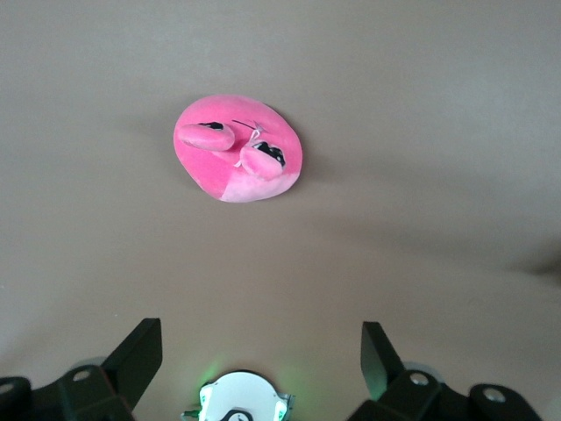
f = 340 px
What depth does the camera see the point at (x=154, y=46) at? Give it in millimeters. 517mm
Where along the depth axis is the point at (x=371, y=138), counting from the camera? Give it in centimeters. 53.5cm
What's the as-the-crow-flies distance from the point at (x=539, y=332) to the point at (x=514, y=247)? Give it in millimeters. 185mm
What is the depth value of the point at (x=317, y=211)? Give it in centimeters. 57.9cm
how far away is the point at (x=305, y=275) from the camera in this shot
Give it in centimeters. 61.9cm
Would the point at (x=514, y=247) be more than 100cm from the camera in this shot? no
